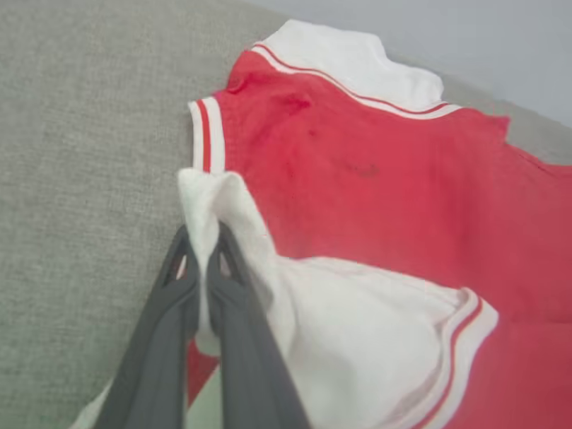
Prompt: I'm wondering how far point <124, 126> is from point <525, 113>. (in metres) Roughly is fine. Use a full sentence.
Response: In the real scene, point <525, 113> and point <124, 126> are separated by 0.41 m, point to point.

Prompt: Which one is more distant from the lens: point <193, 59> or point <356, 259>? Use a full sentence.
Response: Comparing point <356, 259> and point <193, 59>, the more distant object is point <193, 59>.

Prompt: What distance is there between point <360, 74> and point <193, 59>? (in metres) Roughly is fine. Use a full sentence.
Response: Point <360, 74> and point <193, 59> sit about 0.13 m from each other.

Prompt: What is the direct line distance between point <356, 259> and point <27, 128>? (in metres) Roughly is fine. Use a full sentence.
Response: The Euclidean distance from point <356, 259> to point <27, 128> measures 0.16 m.

